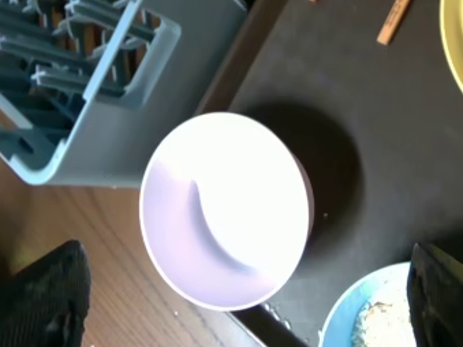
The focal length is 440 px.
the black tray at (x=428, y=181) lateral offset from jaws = Right 109 mm
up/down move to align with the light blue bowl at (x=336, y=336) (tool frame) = Down 142 mm
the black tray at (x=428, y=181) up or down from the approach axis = Down
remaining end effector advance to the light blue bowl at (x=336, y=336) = 102 mm
